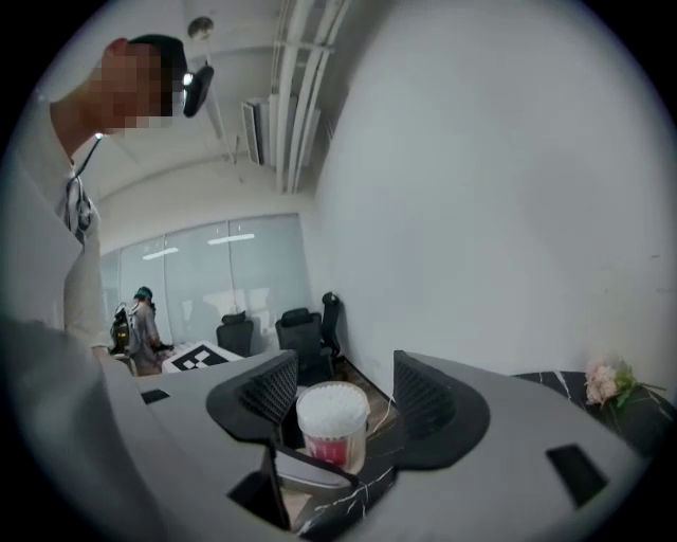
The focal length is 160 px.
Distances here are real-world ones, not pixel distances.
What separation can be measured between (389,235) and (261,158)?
2174 mm

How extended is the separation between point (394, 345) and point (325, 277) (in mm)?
1655

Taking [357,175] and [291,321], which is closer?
[357,175]

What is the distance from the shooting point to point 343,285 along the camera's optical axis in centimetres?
194.6

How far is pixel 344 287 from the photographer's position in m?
1.914

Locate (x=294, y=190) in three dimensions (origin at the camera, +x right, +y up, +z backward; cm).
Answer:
(-80.3, 141.4, -253.0)

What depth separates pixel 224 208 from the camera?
2.215 m

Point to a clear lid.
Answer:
(332, 404)

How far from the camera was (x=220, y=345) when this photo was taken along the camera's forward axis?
172.6 centimetres

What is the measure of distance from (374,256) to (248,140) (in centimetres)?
217.9

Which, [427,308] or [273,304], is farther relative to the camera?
[273,304]

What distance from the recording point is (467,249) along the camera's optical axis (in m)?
0.529

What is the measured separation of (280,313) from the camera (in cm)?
229.2

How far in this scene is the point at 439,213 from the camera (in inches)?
24.42

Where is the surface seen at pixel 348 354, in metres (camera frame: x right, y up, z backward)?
(0.107, -1.206, -2.206)

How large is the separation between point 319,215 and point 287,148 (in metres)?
1.070

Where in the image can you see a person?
[140, 318]

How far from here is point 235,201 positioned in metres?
2.279
